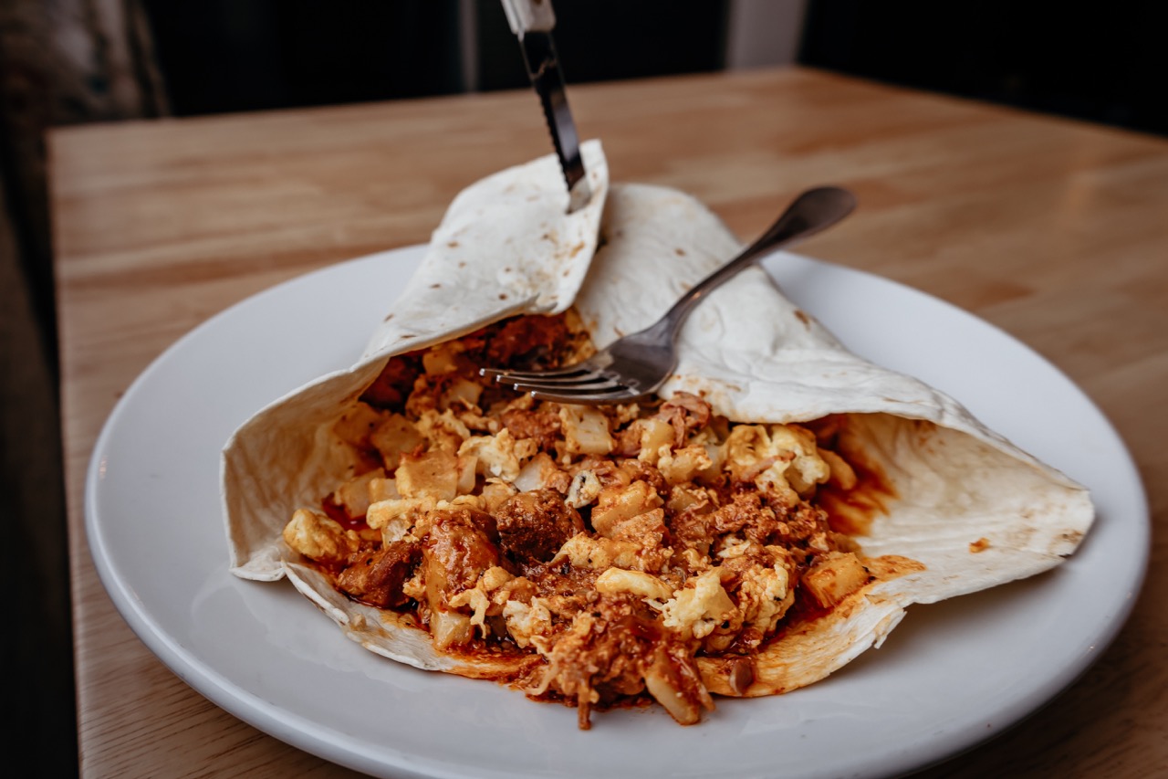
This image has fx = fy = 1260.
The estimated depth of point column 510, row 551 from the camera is 0.32 m.
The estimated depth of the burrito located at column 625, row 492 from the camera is 0.32 m.
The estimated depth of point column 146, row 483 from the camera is 0.31 m.
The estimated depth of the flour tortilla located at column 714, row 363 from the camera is 0.37 m.
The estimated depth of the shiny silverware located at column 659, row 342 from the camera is 0.38 m.
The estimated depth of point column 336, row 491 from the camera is 0.34 m.
